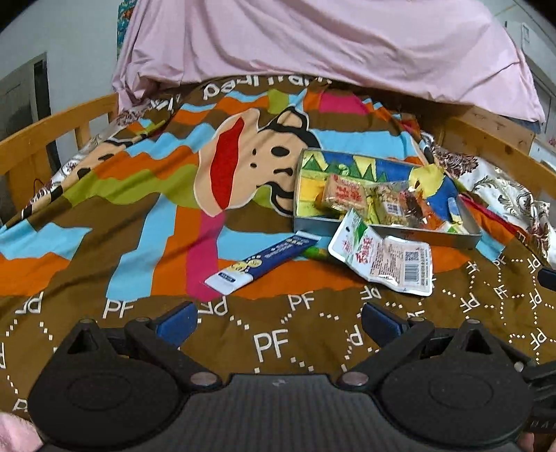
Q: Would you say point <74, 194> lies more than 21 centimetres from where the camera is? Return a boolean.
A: True
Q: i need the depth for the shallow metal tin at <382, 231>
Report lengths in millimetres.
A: Its depth is about 377 millimetres.
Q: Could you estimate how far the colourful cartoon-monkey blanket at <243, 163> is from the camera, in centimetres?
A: About 48.6 centimetres.
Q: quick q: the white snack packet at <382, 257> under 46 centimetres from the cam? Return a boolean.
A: True
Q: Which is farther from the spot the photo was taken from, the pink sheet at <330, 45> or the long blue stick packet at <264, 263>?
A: The pink sheet sits farther back.
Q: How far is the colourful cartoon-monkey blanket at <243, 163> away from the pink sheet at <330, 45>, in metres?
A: My estimate is 0.510 metres.
